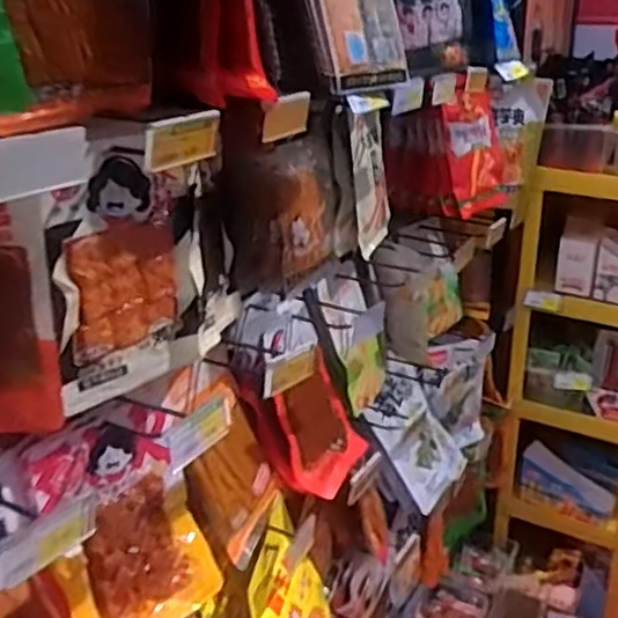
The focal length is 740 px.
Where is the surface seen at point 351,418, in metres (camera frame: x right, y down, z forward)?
(0.073, 0.182, 1.258)

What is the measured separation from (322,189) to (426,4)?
378mm

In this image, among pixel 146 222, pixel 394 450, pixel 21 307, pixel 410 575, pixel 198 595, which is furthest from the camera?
pixel 410 575

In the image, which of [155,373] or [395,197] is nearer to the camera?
[155,373]

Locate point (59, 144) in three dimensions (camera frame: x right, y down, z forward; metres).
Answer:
(-0.179, -0.120, 0.545)

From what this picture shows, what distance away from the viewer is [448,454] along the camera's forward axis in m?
1.542

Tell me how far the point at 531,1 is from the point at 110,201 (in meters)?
1.230

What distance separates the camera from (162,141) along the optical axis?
62.3 cm

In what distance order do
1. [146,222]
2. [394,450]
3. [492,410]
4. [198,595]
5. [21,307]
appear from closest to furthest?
[21,307] < [146,222] < [198,595] < [394,450] < [492,410]

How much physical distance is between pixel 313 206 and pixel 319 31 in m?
0.253

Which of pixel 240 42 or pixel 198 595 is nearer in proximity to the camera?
pixel 240 42

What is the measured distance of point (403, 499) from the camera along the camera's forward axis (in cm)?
142.9

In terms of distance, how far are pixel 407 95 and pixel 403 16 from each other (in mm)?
202

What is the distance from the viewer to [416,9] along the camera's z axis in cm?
111.9

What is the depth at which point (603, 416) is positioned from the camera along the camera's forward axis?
176.8cm

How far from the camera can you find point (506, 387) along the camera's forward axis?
1842 millimetres

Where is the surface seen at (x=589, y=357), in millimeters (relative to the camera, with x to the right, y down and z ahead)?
(711, 123, 1820)

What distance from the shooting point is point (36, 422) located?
71.4cm

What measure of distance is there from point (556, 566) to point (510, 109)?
1.211 metres

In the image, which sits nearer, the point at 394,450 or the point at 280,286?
the point at 280,286

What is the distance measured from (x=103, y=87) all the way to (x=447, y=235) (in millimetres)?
1052

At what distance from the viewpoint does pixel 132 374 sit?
31.45 inches

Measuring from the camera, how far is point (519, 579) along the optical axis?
1.848m
